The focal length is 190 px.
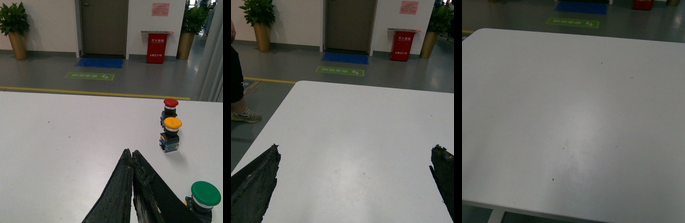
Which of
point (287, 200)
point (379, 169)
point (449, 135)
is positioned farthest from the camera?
point (449, 135)

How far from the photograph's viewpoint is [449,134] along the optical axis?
19.61 inches

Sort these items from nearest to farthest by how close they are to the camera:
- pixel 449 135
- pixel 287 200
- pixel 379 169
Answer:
pixel 287 200, pixel 379 169, pixel 449 135

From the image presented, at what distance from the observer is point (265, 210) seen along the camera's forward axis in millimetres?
84

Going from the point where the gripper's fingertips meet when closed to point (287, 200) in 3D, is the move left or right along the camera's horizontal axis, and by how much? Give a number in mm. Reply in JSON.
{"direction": "left", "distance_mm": 95}

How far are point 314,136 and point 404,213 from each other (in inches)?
9.95

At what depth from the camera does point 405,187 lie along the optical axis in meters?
0.332

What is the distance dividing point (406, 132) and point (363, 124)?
115 millimetres

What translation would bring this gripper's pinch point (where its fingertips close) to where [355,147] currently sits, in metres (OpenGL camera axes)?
(0.023, -0.059, -0.322)

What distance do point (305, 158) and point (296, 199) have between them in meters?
0.097

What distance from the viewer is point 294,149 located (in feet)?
1.326

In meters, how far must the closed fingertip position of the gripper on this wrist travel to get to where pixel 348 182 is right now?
0.256

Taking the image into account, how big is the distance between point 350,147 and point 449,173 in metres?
0.342

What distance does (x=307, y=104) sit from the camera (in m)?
0.585

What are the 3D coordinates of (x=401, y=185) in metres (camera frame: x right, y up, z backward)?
(0.107, -0.134, -0.337)

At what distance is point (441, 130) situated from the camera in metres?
0.510

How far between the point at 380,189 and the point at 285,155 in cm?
20.1

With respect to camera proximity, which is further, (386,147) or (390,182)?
(386,147)

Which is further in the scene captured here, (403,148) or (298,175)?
(403,148)

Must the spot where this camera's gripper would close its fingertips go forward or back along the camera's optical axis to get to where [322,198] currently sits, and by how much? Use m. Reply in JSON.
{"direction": "forward", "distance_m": 0.202}

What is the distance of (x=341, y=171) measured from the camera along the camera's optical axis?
1.172 feet

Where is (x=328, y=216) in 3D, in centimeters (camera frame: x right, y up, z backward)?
(-2.2, -16.0, -27.8)

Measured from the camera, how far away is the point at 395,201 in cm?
30.6

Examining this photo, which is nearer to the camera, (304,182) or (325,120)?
(304,182)

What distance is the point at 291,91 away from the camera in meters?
0.663

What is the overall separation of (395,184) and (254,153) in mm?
290

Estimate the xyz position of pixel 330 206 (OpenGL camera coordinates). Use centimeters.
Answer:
(-1.9, -15.1, -29.3)
